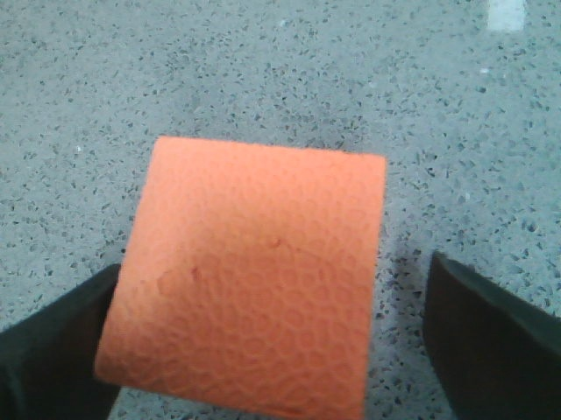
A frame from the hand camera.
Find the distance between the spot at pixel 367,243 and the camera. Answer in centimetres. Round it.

9 cm

